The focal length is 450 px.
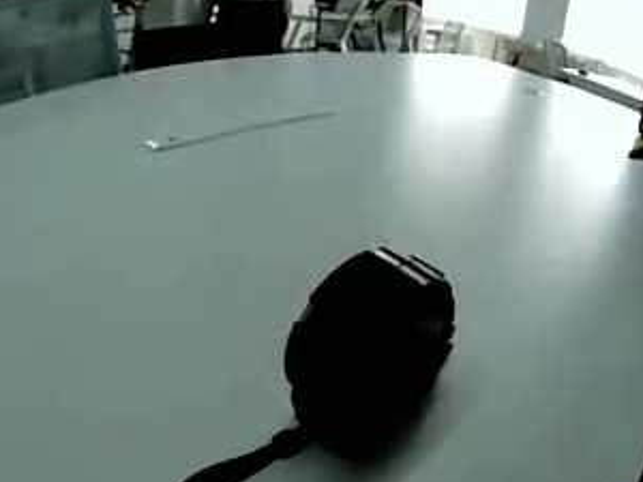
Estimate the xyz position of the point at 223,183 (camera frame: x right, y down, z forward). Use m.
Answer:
(-0.099, -0.059, 0.452)

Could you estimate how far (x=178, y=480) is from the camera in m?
0.189

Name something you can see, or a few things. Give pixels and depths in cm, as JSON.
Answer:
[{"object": "tape measure", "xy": [369, 348], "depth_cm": 19.5}]

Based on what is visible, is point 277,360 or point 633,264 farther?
point 633,264

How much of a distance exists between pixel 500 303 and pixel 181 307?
0.225m

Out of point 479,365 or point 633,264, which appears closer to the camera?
point 479,365

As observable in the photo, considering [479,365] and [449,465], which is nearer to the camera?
[449,465]

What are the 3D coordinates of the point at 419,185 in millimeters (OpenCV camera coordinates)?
(102, -60, 471)

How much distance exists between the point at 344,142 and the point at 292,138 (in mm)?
66

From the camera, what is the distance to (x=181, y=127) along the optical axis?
23.64 inches

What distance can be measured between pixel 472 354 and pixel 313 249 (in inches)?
5.82

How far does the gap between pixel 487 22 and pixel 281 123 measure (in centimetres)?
641.0

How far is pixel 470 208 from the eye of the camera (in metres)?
0.434

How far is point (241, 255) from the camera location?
13.55 inches

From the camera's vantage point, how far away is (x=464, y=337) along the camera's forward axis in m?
0.280

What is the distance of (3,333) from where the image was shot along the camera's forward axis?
10.17 inches

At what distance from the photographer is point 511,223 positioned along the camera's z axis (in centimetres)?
41.2

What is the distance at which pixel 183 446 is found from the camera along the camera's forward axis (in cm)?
20.5
